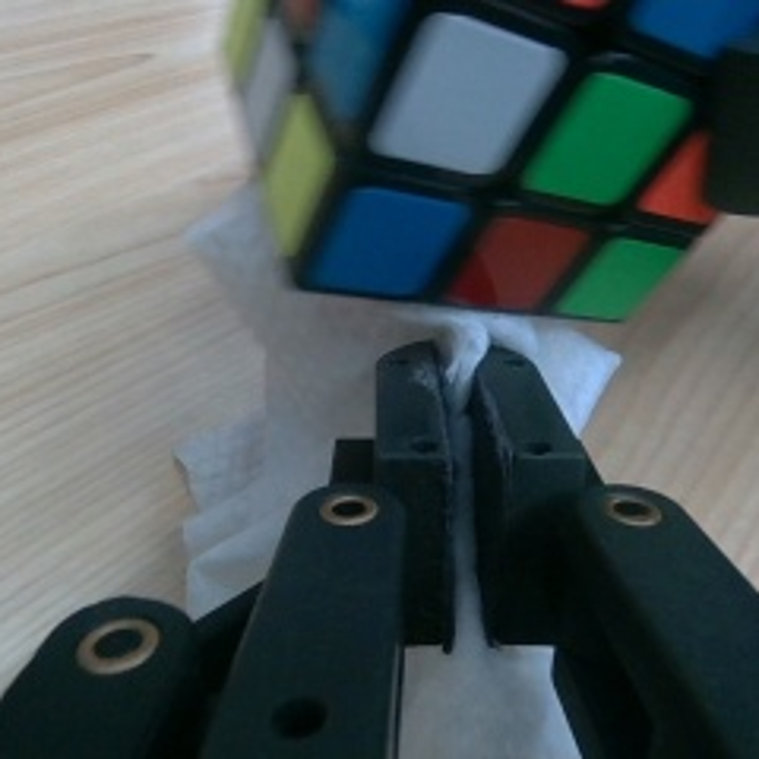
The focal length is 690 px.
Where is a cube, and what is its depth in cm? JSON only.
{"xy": [475, 131], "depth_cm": 6.8}
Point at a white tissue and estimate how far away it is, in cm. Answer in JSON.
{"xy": [235, 460], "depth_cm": 13.9}
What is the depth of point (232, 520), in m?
0.12
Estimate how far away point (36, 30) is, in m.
0.21
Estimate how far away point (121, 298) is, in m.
0.16
